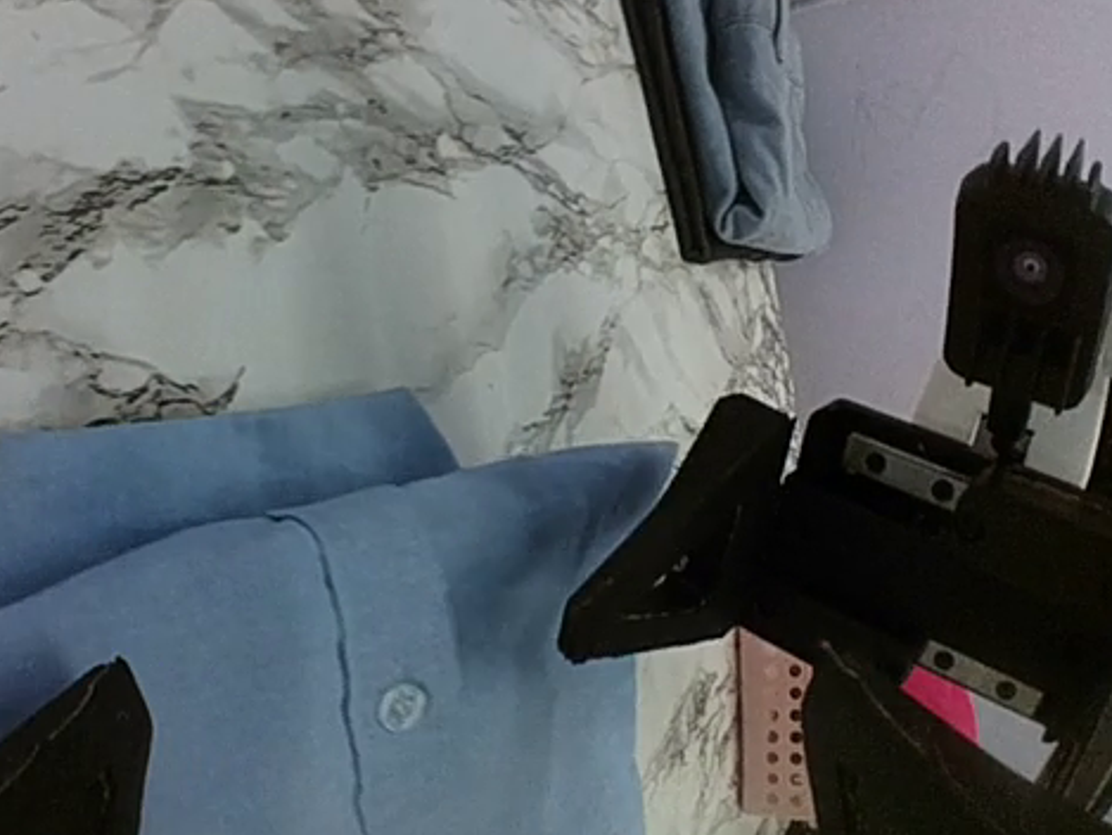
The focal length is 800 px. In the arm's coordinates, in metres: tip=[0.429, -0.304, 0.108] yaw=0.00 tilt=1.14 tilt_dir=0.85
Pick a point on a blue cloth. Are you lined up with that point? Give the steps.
Blue cloth: at (354, 679)
Spot straight below the gripper: (208, 672)
Offset right in the picture ≈ 0.034 m
Offset up in the picture ≈ -0.004 m
Picture right, in the arm's axes = (cos(yaw), sin(yaw)) = (cos(0.00), sin(0.00)) = (1.000, 0.000)
Picture up, in the arm's axes = (-sin(yaw), cos(yaw)) = (0.000, 1.000)
Move = offset right · picture right + offset up · picture up = 0.034 · (1.000, 0.000) + (-0.004) · (0.000, 1.000) = (0.034, -0.004) m
Goal = tip + move = (0.429, -0.304) + (0.034, -0.004) = (0.463, -0.308) m
Length of the move = √(0.034² + (-0.004)²) = 0.034 m
Lined up (within 0.02 m)? 0.034 ≥ 0.02, so no
